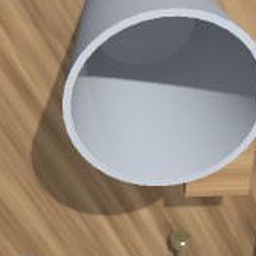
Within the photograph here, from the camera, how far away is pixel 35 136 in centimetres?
36.8

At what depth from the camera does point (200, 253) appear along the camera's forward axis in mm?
423

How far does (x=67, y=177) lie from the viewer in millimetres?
384

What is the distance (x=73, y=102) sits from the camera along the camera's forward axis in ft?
0.92

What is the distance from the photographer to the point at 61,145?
37.3cm

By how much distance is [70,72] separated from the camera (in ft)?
0.86

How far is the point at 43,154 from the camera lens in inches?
14.75

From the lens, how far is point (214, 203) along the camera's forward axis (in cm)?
40.4

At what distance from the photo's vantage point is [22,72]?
0.35 metres
